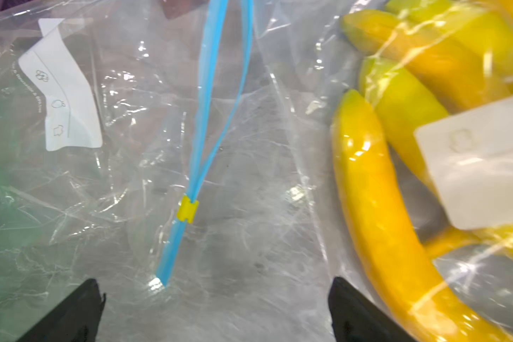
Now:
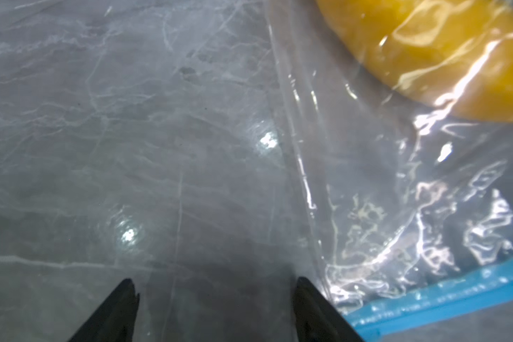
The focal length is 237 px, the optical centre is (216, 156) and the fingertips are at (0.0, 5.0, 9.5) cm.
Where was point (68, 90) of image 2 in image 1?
[183, 269]
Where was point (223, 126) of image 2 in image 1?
[283, 309]
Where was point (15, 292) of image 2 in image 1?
out of view
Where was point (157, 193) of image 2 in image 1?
out of view
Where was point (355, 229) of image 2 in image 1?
out of view
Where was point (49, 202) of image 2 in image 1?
out of view
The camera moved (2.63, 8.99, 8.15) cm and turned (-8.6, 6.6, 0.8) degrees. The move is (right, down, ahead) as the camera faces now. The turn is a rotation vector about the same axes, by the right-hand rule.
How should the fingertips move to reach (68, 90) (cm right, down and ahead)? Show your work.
Match in image 1: (183, 269)
Lens distortion: small, but non-square pixels can throw off triangulation
Depth by eye ~ 12.2 cm
Right of the camera ~ -7.6 cm
Down from the camera ~ -3.2 cm
Offset = (right, down, depth) - fingertips = (-7.6, -3.2, 12.2) - (0.0, 5.0, 9.5) = (-7.6, -8.2, 2.7) cm
Between the fingers? no
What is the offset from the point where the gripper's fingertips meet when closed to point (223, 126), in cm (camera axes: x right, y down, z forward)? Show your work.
Match in image 1: (283, 309)
Lens distortion: small, but non-square pixels can throw off triangulation
Depth by eye ~ 11.0 cm
Right of the camera = (x - centre x) * depth / focal length = (223 - 216) * 11.0 / 237 = 0.3 cm
Down from the camera = (y - centre y) * depth / focal length = (126 - 156) * 11.0 / 237 = -1.4 cm
Offset = (right, down, depth) - fingertips = (0.3, -1.4, 11.0) - (0.0, 5.0, 9.5) = (0.3, -6.4, 1.5) cm
Between the fingers? no
